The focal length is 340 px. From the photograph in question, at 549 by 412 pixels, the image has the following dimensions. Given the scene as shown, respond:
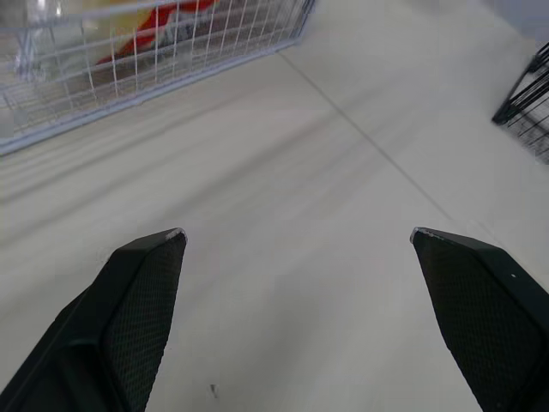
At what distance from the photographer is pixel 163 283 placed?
83mm

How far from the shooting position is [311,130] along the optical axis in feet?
0.980

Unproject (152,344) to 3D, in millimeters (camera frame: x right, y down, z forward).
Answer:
(-28, 31, 75)

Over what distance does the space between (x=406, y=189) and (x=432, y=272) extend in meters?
0.223

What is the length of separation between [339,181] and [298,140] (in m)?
0.050

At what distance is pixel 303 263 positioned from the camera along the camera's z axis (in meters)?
0.222

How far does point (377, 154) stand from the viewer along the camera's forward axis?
31.2 centimetres

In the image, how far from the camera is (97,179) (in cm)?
21.4

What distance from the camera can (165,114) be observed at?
256mm

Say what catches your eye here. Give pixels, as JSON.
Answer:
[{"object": "basket", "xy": [154, 77]}]

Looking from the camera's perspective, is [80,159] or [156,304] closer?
[156,304]

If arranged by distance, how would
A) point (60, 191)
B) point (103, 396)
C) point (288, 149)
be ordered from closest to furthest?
1. point (103, 396)
2. point (60, 191)
3. point (288, 149)

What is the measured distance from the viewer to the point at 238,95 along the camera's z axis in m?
0.290

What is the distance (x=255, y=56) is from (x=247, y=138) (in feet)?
0.329

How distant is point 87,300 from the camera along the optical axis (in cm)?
6.1

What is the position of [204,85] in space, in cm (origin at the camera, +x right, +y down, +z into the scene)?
(-6.1, -10.3, 28.3)

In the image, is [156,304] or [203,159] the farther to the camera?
[203,159]

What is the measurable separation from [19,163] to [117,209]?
65 millimetres
